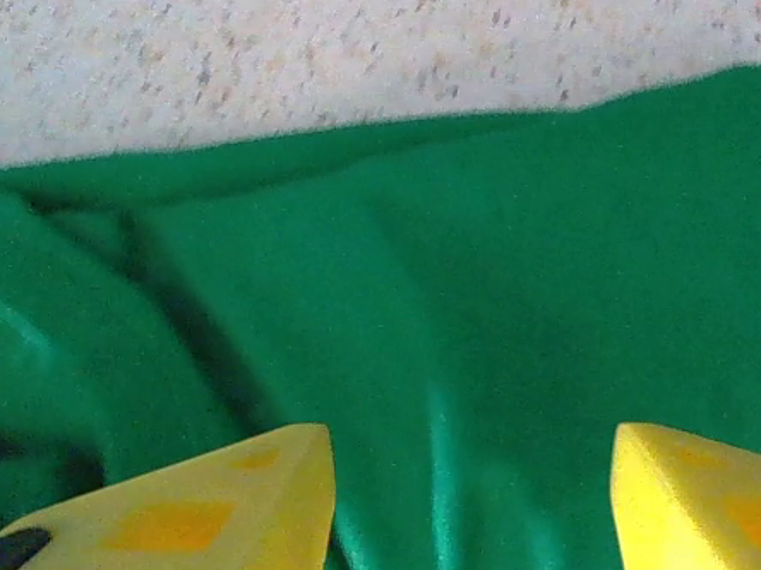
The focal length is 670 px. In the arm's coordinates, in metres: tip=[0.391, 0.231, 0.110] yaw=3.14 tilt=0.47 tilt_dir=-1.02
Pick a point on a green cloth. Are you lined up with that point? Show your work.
Green cloth: at (465, 291)
Spot straight below the gripper: (542, 341)
Error right in the picture ≈ -0.018 m
Error up in the picture ≈ 0.010 m
Picture right, in the arm's axes = (cos(yaw), sin(yaw)) = (cos(3.14), sin(3.14)) = (-1.000, 0.002)
Picture up, in the arm's axes = (-sin(yaw), cos(yaw)) = (-0.002, -1.000)
Move = error right × picture right + error up × picture up = -0.018 × (-1.000, 0.002) + 0.010 × (-0.002, -1.000) = (0.018, -0.010) m
New position = tip + move = (0.391, 0.231) + (0.018, -0.010) = (0.409, 0.221) m
Distance to move = √(0.018² + (-0.010)²) = 0.021 m
Lined up (within 0.02 m)? 0.021 ≥ 0.02, so no
